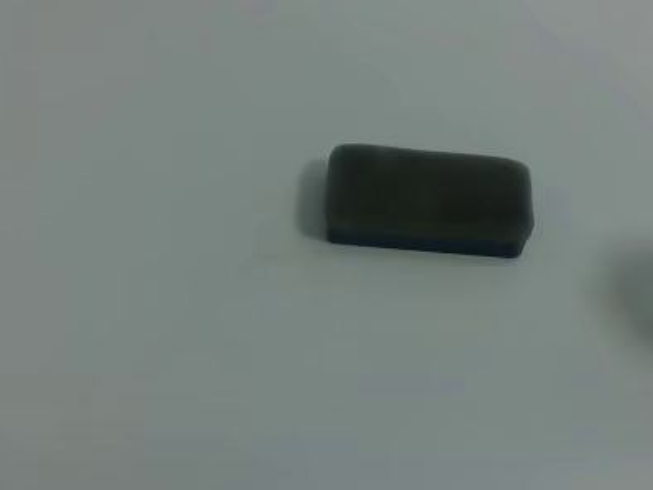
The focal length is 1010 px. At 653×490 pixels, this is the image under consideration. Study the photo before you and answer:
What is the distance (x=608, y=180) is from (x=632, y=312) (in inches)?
3.45

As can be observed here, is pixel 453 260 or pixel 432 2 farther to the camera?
pixel 432 2

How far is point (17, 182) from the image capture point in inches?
21.93

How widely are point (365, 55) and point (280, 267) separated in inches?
6.45

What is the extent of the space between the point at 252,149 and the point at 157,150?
5.3cm

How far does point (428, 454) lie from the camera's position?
47.9 centimetres

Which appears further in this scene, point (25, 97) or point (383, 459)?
point (25, 97)

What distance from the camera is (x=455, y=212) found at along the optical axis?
536 mm

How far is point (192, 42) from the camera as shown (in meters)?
0.62

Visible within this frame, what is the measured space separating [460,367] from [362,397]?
5.2cm

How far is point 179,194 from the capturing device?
0.56 meters

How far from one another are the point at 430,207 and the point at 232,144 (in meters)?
0.12

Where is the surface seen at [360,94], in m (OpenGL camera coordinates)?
(0.020, 0.090, -0.605)

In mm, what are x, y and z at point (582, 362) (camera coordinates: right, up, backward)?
(129, -59, -510)

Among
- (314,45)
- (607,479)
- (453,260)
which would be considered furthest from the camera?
(314,45)

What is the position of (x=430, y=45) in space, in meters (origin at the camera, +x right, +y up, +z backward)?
(0.065, 0.124, -0.631)

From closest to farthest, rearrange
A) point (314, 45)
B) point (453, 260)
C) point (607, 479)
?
point (607, 479)
point (453, 260)
point (314, 45)

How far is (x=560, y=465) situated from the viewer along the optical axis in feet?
1.57

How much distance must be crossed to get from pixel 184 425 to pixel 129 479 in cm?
3.4

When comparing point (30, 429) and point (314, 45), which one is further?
point (314, 45)

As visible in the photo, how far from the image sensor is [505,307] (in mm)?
526

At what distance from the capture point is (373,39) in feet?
2.07

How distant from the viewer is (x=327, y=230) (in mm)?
538
